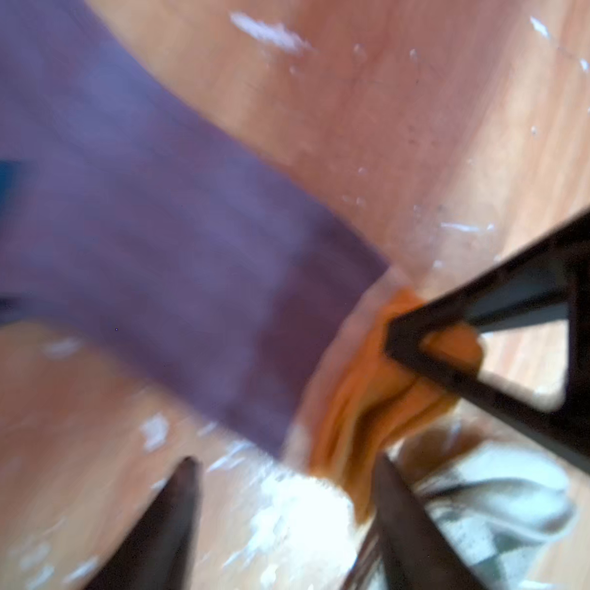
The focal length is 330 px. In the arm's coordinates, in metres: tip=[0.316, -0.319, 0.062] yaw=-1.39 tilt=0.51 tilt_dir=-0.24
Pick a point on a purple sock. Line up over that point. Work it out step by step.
Purple sock: at (133, 230)
Spot straight below the gripper: (252, 416)
Error right in the picture ≈ -0.045 m
Error up in the picture ≈ 0.069 m
Picture right, in the arm's axes = (cos(yaw), sin(yaw)) = (cos(-1.39), sin(-1.39)) = (0.180, -0.984)
Picture up, in the arm's axes = (-sin(yaw), cos(yaw)) = (0.984, 0.180)
Move = error right × picture right + error up × picture up = -0.045 × (0.180, -0.984) + 0.069 × (0.984, 0.180) = (0.060, 0.057) m
Goal = tip + move = (0.316, -0.319) + (0.060, 0.057) = (0.376, -0.262) m
Distance to move = √(0.060² + 0.057²) = 0.083 m
Lined up already (within 0.02 m)? 0.083 ≥ 0.02, so no
